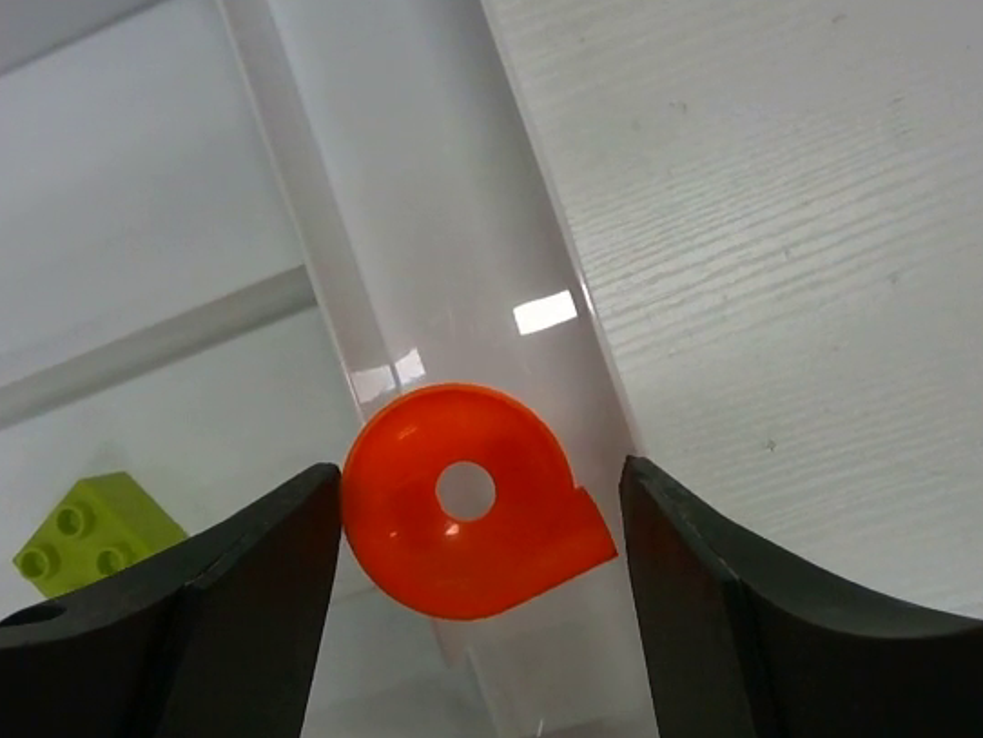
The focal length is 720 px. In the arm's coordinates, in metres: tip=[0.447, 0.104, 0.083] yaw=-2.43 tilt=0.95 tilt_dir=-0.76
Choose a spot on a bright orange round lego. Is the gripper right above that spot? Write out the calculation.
Bright orange round lego: pixel (443, 564)
Spot straight below the gripper: (480, 476)
Gap right in the image ≈ -0.007 m
Gap up in the image ≈ -0.017 m
Image right, in the arm's axes = (cos(yaw), sin(yaw)) = (cos(-2.43), sin(-2.43)) = (-0.757, -0.653)
Image up, in the arm's axes = (-sin(yaw), cos(yaw)) = (0.653, -0.757)
Move = gap right × image right + gap up × image up = -0.007 × (-0.757, -0.653) + (-0.017) × (0.653, -0.757) = (-0.006, 0.017) m
New position = tip + move = (0.447, 0.104) + (-0.006, 0.017) = (0.441, 0.121) m
Length of the move = √((-0.006)² + 0.017²) = 0.018 m
Lined up (within 0.02 m)? 0.018 < 0.02, so yes
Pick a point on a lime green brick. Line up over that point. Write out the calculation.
Lime green brick: pixel (106, 524)
Spot straight below the gripper: (480, 476)
Gap right in the image ≈ -0.107 m
Gap up in the image ≈ -0.014 m
Image right, in the arm's axes = (cos(yaw), sin(yaw)) = (cos(-2.43), sin(-2.43)) = (-0.757, -0.653)
Image up, in the arm's axes = (-sin(yaw), cos(yaw)) = (0.653, -0.757)
Move = gap right × image right + gap up × image up = -0.107 × (-0.757, -0.653) + (-0.014) × (0.653, -0.757) = (0.072, 0.080) m
New position = tip + move = (0.447, 0.104) + (0.072, 0.080) = (0.519, 0.184) m
Length of the move = √(0.072² + 0.080²) = 0.108 m
Lined up before the move (within 0.02 m)? 0.108 ≥ 0.02, so no
